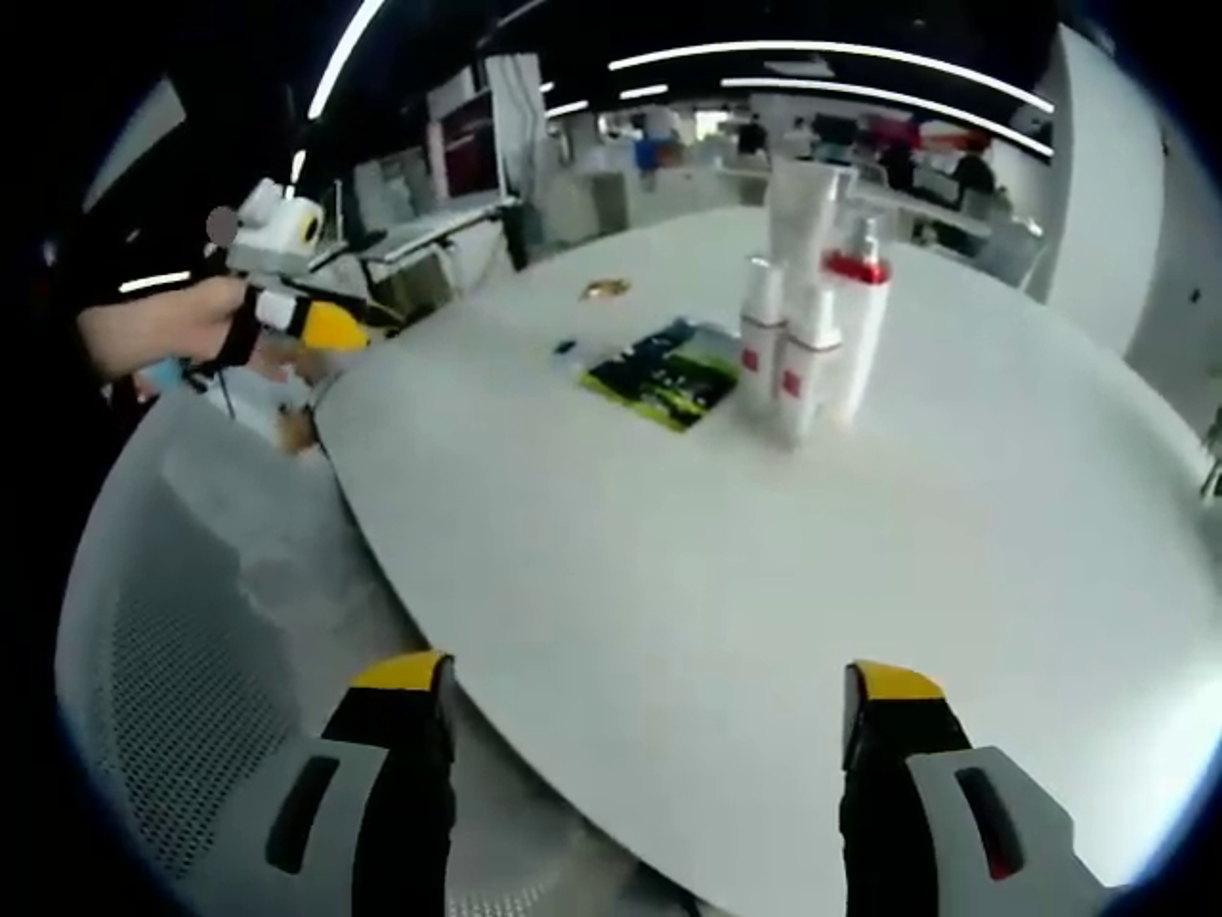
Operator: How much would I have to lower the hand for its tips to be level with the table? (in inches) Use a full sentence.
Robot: The fingertips are 2.4 inches off the table.
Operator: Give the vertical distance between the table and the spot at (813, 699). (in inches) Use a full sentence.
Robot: The spot at (813, 699) is 0.0 inches above the table.
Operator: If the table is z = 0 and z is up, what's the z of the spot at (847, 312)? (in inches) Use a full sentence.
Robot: Relative to the table, the height of the spot at (847, 312) is 3.7 inches.
